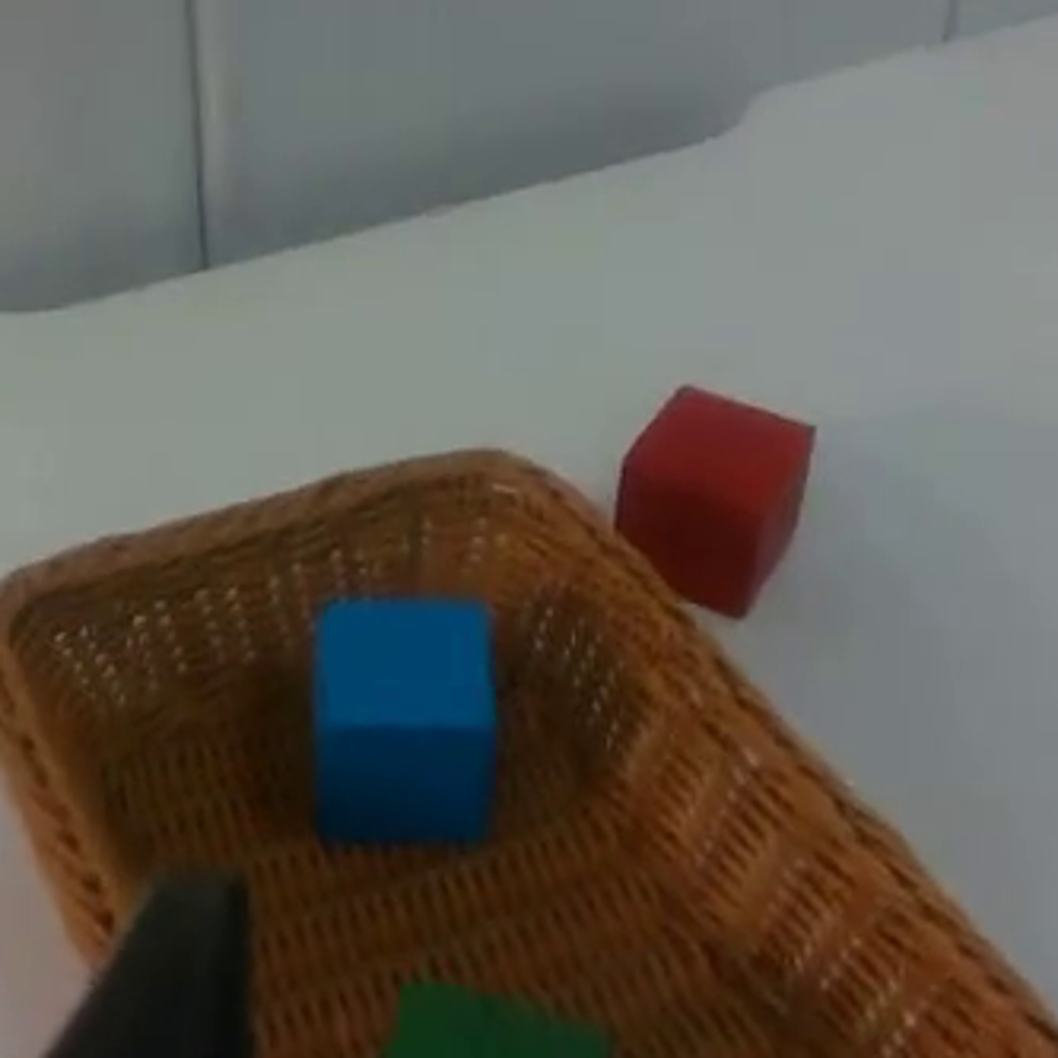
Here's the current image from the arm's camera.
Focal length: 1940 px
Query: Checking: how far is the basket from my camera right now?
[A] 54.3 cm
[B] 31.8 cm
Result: A
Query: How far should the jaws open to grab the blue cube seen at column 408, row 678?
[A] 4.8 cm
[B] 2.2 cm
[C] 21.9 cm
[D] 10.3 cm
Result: A
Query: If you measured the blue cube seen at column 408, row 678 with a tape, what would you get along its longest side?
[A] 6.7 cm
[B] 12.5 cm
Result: A
